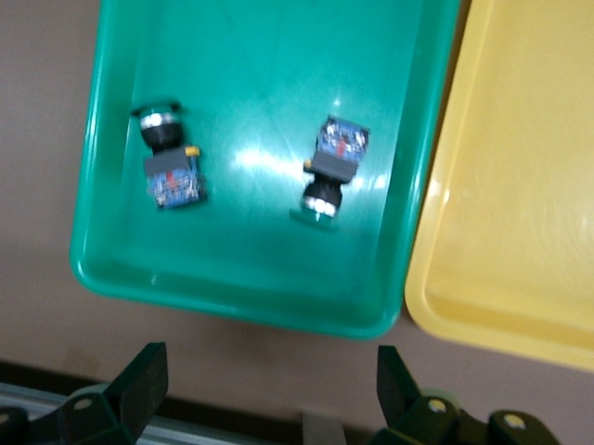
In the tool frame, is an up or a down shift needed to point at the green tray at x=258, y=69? Up
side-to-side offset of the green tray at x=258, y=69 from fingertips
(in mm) Left by 20 mm
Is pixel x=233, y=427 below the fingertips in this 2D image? Yes
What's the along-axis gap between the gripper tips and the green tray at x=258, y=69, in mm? 137 mm
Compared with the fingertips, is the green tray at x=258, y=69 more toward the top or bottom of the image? Top
